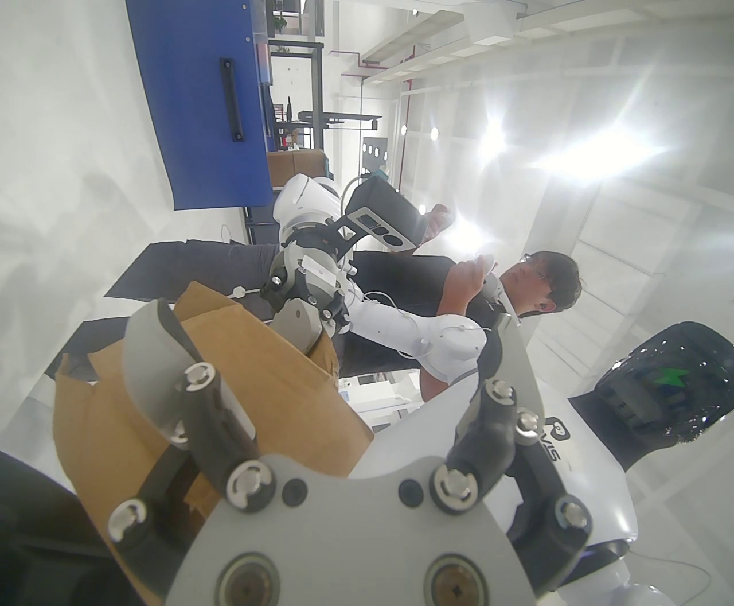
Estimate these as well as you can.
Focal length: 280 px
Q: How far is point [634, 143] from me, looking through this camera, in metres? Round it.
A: 3.51 metres
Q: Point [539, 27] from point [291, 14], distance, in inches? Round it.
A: 187 inches
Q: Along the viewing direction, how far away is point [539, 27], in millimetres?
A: 3940 millimetres
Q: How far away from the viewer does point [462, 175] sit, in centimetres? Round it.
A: 608 centimetres
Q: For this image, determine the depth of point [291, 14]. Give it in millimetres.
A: 5270 millimetres
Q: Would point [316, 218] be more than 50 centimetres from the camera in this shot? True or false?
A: false
